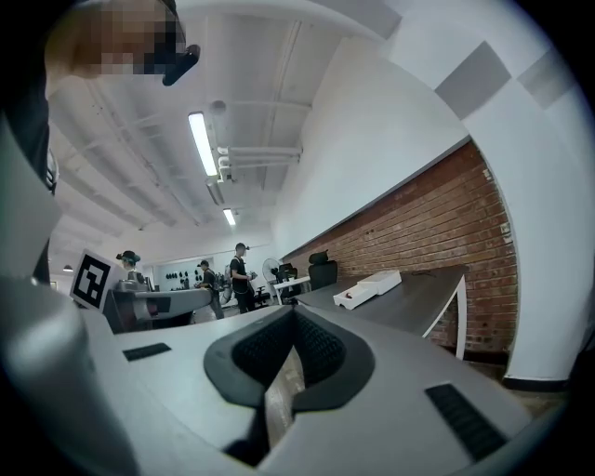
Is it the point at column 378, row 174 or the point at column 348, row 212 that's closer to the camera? The point at column 378, row 174.
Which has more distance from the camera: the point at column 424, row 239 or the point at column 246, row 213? The point at column 246, row 213.
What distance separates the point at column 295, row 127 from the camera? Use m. 2.01 metres.
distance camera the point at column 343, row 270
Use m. 1.91 metres.
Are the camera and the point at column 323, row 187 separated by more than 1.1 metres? Yes.
